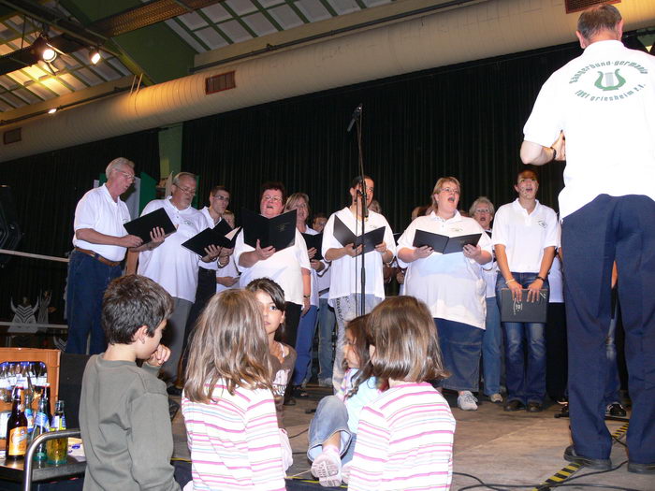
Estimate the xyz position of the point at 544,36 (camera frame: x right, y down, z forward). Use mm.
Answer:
(2157, -2078, 6449)

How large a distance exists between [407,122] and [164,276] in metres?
4.83

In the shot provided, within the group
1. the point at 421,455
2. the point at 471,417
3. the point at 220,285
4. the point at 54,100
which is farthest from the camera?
the point at 54,100

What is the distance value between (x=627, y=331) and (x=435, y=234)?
1.69 metres

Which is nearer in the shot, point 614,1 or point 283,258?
point 283,258

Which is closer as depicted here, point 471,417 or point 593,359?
point 593,359

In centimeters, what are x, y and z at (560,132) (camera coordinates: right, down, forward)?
(88, -43, 243)

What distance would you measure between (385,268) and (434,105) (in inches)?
136

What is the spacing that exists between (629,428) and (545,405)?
6.87 ft

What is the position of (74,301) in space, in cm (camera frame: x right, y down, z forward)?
(-144, 32, 369)

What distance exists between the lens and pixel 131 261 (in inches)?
169

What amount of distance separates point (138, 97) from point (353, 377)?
8059 millimetres

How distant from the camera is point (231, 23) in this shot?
9.09 metres

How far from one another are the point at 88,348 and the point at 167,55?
6.30 m

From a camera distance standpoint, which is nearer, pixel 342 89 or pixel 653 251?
pixel 653 251

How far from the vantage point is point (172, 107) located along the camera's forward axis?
8.97m

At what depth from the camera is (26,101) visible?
11.9m

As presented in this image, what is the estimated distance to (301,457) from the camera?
2510mm

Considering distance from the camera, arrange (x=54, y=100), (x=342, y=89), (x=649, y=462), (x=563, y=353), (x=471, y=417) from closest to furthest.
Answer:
(x=649, y=462) → (x=471, y=417) → (x=563, y=353) → (x=342, y=89) → (x=54, y=100)

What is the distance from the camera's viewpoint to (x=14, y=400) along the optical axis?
2.20m

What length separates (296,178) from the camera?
9.11m

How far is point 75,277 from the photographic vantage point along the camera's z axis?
375 cm

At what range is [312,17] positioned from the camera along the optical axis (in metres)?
8.66
